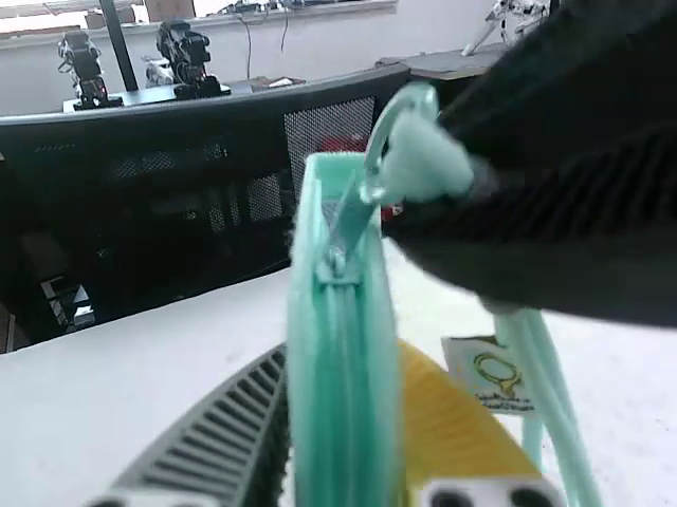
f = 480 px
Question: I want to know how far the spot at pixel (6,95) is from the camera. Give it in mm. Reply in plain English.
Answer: Relative to the camera, the spot at pixel (6,95) sits at a depth of 1576 mm.

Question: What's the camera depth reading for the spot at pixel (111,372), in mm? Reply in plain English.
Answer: Looking through the camera, the spot at pixel (111,372) is about 409 mm away.

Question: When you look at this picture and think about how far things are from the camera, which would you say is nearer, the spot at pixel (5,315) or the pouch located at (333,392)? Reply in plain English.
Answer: Looking at the spot at pixel (5,315) and the pouch located at (333,392), what sits nearer the lens is the pouch located at (333,392).

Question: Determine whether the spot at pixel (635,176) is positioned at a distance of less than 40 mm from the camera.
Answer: nope

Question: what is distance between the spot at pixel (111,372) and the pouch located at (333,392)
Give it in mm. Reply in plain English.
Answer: Between the spot at pixel (111,372) and the pouch located at (333,392), the distance is 378 mm.

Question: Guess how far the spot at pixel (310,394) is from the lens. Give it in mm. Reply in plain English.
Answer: From the viewpoint of this photo, the spot at pixel (310,394) is 94 mm away.

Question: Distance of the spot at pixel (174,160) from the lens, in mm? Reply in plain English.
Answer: Relative to the camera, the spot at pixel (174,160) sits at a depth of 531 mm.

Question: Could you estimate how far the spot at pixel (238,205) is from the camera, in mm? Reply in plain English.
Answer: By my estimate, the spot at pixel (238,205) is 618 mm from the camera.

